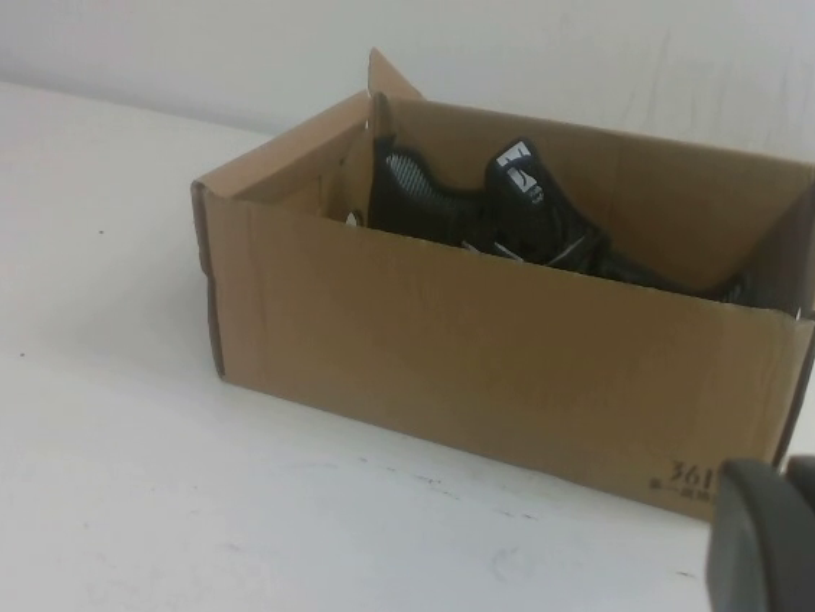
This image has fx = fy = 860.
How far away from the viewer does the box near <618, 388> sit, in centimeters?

roughly 42.5 centimeters

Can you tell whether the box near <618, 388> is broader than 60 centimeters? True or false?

false

